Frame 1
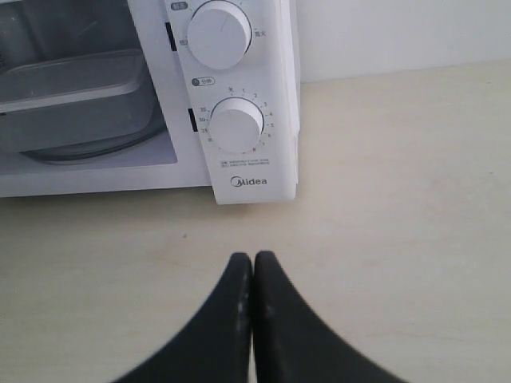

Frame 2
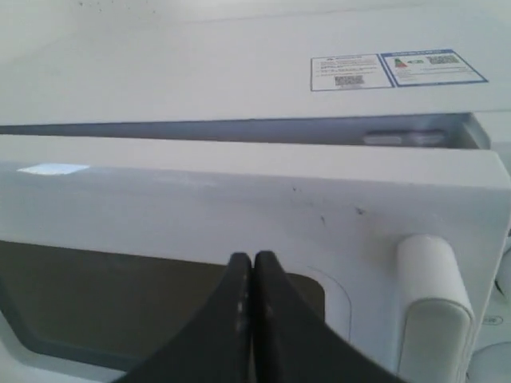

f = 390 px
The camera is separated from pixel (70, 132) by 220 mm.
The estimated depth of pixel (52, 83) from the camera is 292 mm.
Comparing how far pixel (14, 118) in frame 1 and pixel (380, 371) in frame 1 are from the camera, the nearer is pixel (380, 371) in frame 1.
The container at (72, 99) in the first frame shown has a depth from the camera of 426 mm.
